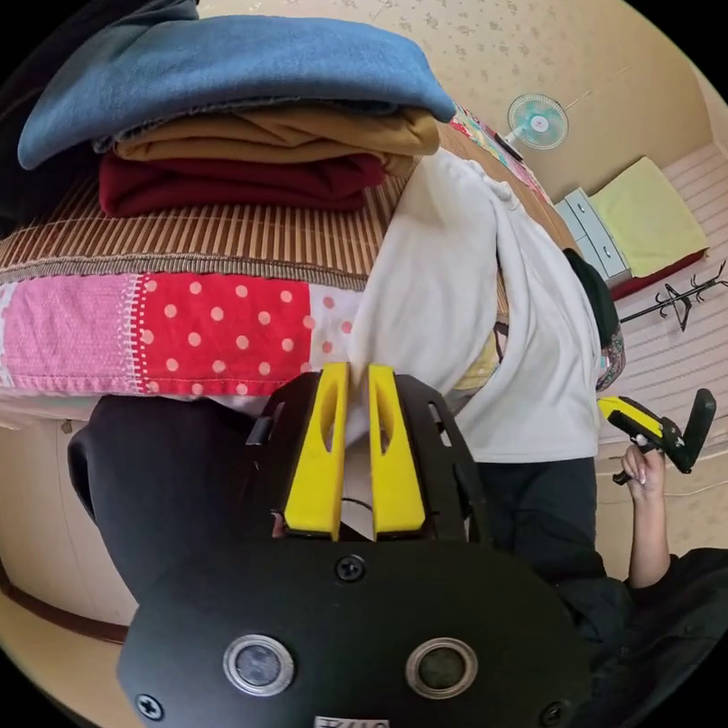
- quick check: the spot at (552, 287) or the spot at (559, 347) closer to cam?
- the spot at (559, 347)
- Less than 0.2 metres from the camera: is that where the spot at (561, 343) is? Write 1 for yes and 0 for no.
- 0
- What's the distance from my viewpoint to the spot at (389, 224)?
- 0.22 metres
